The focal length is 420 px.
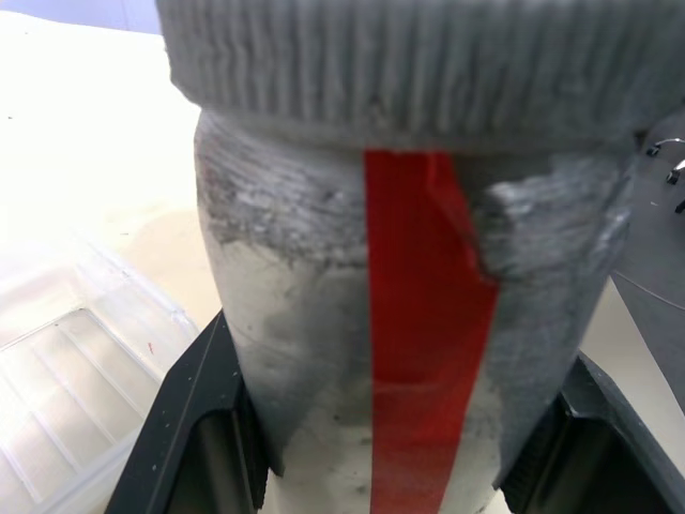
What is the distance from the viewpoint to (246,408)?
0.202 feet

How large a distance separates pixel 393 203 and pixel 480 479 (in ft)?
0.147

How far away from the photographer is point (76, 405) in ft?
0.613

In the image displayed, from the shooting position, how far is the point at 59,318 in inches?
8.63

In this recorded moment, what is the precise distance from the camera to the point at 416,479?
0.197 ft

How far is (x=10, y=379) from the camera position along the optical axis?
19.4cm

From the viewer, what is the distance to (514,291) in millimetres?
53

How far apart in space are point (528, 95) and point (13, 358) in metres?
0.249

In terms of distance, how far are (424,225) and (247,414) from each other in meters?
0.038

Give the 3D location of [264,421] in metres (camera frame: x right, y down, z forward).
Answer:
(-0.012, 0.025, 0.063)

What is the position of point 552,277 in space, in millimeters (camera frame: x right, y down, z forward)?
(27, 3, 53)

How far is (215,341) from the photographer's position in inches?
2.76

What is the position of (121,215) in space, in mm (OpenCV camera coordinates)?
(-155, -30, 293)

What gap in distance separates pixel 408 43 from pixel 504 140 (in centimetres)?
1.5

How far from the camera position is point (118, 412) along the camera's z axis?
18.6cm

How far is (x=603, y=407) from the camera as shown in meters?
0.061
